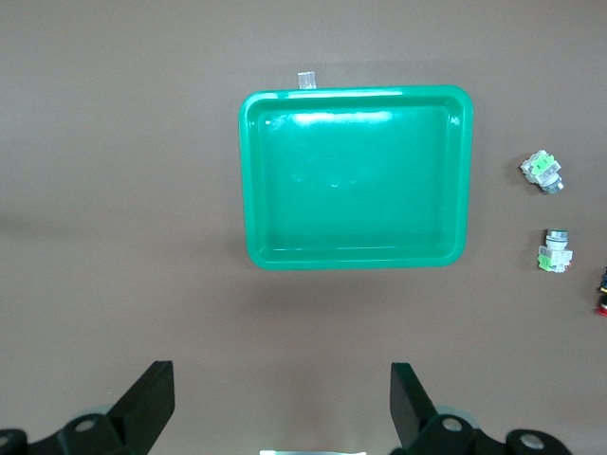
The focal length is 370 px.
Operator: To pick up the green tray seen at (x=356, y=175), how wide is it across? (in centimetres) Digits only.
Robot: 33.2
